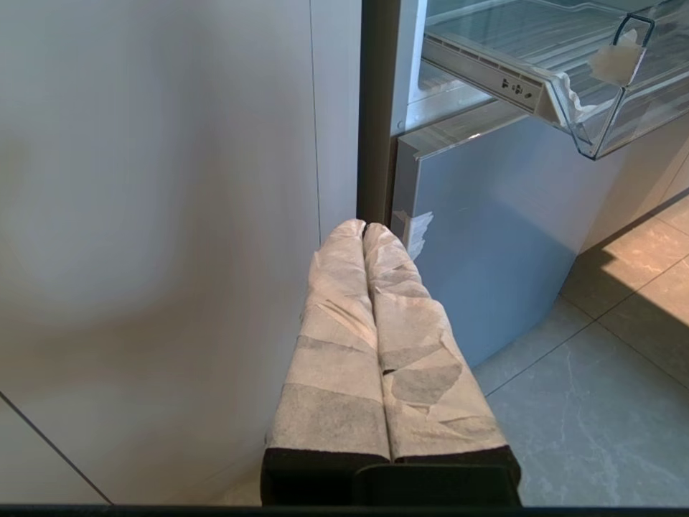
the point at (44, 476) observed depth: 0.69 m
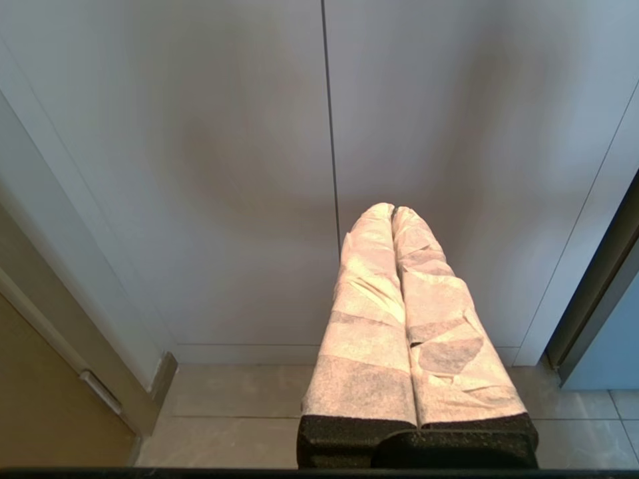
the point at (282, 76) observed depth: 0.65 m
